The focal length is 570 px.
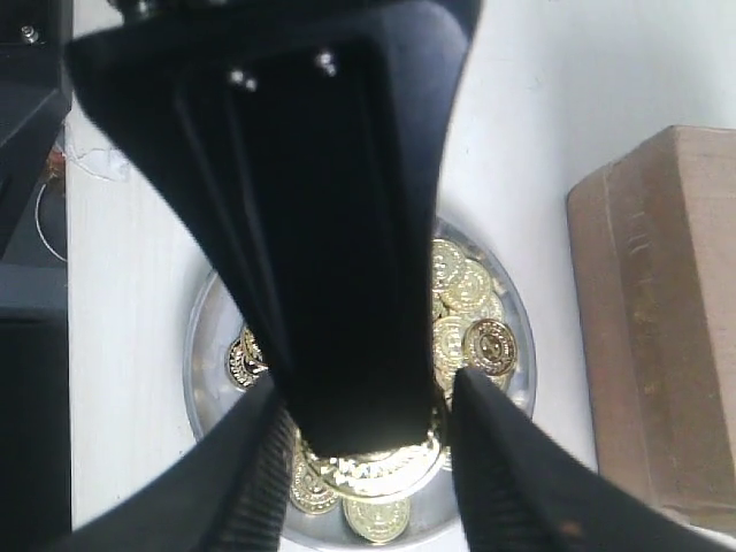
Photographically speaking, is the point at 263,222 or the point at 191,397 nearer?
the point at 263,222

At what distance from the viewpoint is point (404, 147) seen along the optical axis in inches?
2.86

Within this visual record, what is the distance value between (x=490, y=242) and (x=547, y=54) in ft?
0.486

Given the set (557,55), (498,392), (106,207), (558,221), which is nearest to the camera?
(498,392)

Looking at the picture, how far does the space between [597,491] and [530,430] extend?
0.058ft

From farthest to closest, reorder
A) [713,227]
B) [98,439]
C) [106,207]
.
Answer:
[106,207]
[98,439]
[713,227]

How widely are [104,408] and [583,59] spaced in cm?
38.4

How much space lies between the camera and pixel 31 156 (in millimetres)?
334

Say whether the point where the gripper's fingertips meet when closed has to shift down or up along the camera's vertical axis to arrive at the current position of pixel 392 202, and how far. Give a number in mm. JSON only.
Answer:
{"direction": "up", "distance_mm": 41}

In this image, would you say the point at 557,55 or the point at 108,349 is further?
the point at 557,55

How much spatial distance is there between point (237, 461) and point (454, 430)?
0.155ft

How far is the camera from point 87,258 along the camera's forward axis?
324 millimetres

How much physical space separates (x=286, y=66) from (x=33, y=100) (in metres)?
0.308

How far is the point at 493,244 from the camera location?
36.5 centimetres

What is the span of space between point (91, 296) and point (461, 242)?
218 millimetres

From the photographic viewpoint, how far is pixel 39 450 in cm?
29.7

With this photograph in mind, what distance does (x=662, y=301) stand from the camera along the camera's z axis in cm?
28.1

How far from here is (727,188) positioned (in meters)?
0.272

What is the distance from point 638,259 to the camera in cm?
30.0

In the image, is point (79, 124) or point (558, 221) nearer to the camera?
point (79, 124)

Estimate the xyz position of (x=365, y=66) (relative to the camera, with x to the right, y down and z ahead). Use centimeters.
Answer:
(0.0, -2.2, 6.6)

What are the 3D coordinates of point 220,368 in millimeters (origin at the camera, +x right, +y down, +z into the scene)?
(-81, 64, 317)

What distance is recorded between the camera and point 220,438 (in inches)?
3.47

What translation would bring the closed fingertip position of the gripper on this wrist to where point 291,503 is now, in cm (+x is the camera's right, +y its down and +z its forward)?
(-4.1, 9.9, 18.3)

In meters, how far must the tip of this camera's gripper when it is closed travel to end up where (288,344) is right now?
0.042

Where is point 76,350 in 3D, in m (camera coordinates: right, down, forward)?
(-0.157, 0.052, 0.311)

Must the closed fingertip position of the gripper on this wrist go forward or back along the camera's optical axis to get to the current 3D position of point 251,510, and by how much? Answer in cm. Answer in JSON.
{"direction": "back", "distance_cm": 3.9}
